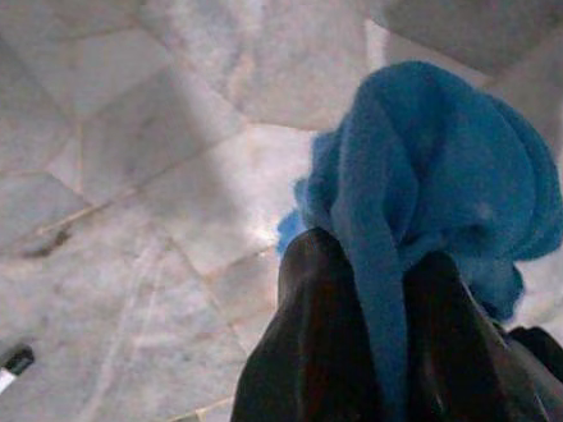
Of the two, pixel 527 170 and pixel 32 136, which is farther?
pixel 32 136

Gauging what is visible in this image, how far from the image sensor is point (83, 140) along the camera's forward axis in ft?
2.478

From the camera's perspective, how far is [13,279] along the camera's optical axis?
0.774 meters

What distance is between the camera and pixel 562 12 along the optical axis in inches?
24.00

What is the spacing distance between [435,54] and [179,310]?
1.537 feet

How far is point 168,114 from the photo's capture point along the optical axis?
724 mm

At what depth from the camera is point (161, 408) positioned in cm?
70.6

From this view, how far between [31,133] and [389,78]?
0.792 m

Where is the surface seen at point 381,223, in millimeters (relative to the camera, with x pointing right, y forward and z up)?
(14, 71, -2)

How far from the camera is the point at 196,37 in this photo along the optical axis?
0.718 meters

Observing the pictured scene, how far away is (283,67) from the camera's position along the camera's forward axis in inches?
26.86

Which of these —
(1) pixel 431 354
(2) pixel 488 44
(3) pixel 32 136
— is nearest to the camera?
(1) pixel 431 354

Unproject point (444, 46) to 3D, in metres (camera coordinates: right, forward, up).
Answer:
(0.203, 0.635, 0.205)

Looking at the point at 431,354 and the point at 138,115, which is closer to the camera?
the point at 431,354

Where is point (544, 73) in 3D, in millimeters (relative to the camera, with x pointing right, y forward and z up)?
(322, 613, 170)

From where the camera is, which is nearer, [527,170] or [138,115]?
[527,170]

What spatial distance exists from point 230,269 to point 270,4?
1.151 feet

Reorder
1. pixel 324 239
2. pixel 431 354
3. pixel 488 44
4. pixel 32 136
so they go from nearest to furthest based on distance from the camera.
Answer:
pixel 431 354 → pixel 324 239 → pixel 488 44 → pixel 32 136

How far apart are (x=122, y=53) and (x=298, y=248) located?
0.735 metres

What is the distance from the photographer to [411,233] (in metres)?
0.081

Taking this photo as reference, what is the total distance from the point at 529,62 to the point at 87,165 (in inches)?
23.64

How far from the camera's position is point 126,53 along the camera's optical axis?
747 mm
